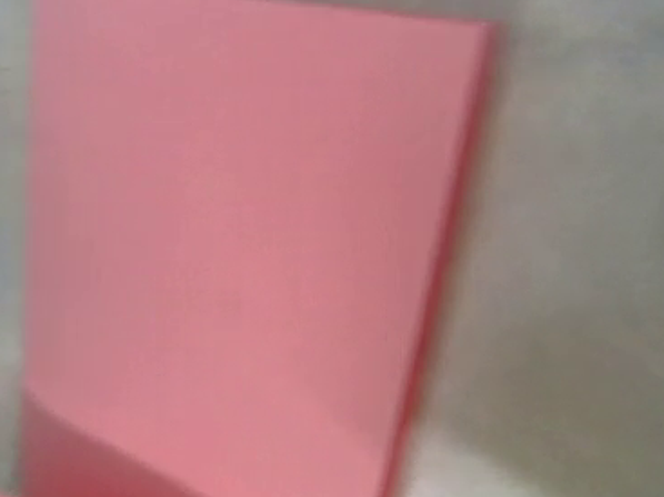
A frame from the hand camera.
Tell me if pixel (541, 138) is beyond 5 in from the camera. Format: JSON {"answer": false}
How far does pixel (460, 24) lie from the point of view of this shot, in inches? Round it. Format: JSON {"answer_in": 4}
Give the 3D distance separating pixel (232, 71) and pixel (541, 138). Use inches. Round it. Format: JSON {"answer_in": 2}
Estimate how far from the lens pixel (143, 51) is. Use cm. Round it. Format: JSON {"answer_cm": 13}
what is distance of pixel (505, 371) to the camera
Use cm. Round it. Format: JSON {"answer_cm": 10}
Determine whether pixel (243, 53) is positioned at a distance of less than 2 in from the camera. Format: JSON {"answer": false}
